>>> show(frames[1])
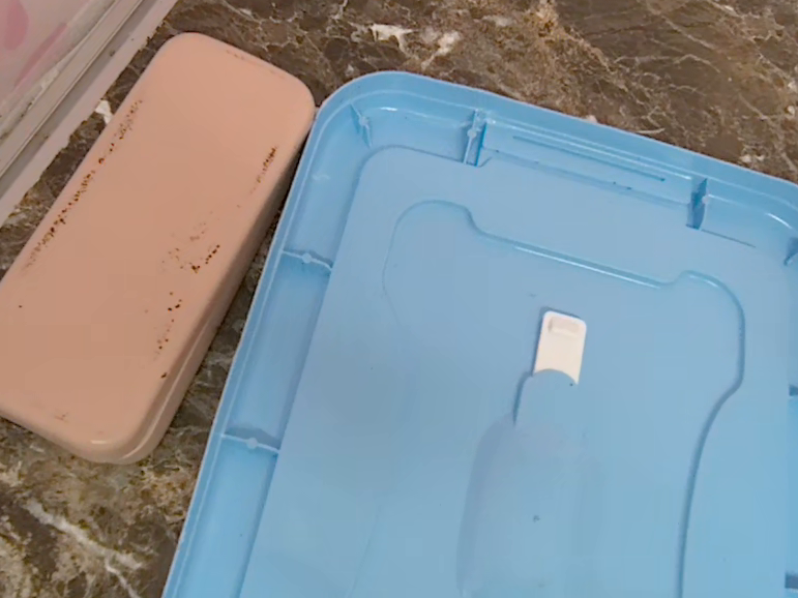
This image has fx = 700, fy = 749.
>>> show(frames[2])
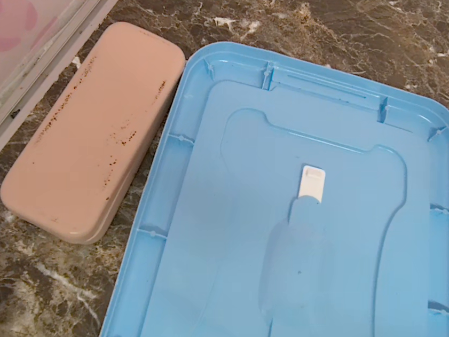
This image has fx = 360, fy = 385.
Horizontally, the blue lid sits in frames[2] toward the right.
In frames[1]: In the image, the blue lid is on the right.
